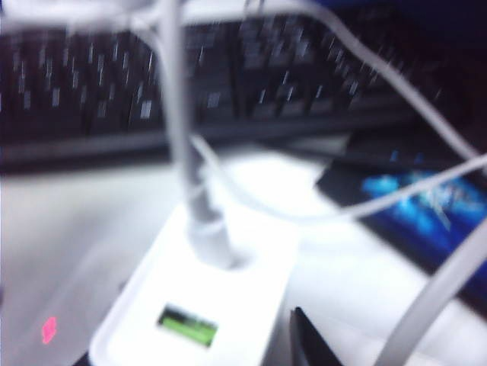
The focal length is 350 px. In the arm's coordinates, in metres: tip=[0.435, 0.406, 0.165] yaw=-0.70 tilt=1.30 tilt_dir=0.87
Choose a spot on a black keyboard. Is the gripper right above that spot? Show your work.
Black keyboard: at (269, 76)
Spot straight below the gripper: (215, 316)
Gap right in the picture ≈ 0.021 m
Gap up in the picture ≈ 0.183 m
Picture right, in the arm's axes = (cos(yaw), sin(yaw)) = (cos(-0.70), sin(-0.70)) = (0.765, -0.644)
Picture up, in the arm's axes = (-sin(yaw), cos(yaw)) = (0.644, 0.765)
Move = gap right * picture right + gap up * picture up = 0.021 * (0.765, -0.644) + 0.183 * (0.644, 0.765) = (0.134, 0.126) m
Goal = tip + move = (0.435, 0.406) + (0.134, 0.126) = (0.569, 0.532) m
Length of the move = sqrt(0.134^2 + 0.126^2) = 0.184 m
Lined up (within 0.02 m)? 0.184 >= 0.02, so no
